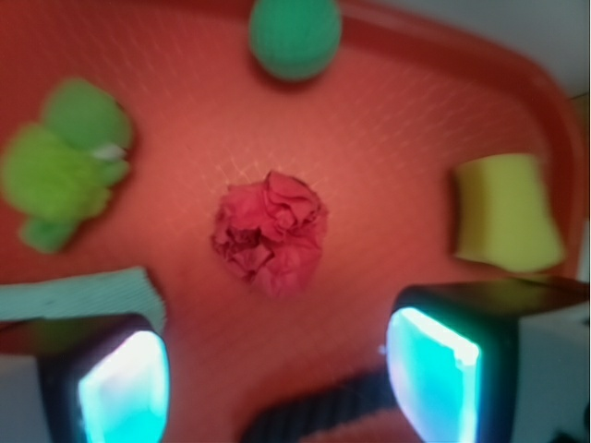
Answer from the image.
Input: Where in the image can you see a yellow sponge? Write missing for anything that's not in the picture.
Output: [506, 214]
